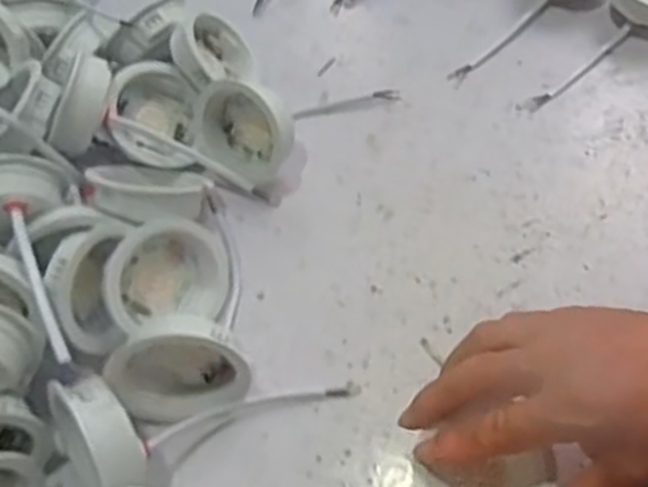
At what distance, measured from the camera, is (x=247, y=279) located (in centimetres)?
51.2

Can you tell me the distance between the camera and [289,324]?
0.493 metres

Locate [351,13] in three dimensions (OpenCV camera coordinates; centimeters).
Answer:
(2.2, -18.4, 60.5)

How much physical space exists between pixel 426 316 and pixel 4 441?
227mm

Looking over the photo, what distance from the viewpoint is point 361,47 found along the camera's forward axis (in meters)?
0.584

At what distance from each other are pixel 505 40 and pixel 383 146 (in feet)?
0.432

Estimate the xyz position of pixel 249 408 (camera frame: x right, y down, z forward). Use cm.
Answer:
(-3.7, 9.2, 47.0)

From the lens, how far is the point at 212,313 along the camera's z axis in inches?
19.23

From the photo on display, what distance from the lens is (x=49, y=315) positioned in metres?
0.455

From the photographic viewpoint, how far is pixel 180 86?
560mm

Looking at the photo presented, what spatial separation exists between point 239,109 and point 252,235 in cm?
8.8

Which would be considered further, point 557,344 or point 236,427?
point 236,427

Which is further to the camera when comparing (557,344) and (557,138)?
(557,138)

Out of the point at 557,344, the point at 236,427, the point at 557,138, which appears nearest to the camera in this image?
the point at 557,344

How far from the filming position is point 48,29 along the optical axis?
1.900ft

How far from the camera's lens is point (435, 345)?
468 millimetres

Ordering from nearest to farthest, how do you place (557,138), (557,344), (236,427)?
1. (557,344)
2. (236,427)
3. (557,138)

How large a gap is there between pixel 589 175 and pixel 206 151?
266mm

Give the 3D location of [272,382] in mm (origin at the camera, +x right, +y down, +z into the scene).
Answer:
(-25, 80, 475)

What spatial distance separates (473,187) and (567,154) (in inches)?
2.84

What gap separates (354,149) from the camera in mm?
546

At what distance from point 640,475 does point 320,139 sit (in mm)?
318

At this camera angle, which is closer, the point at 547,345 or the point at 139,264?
the point at 547,345
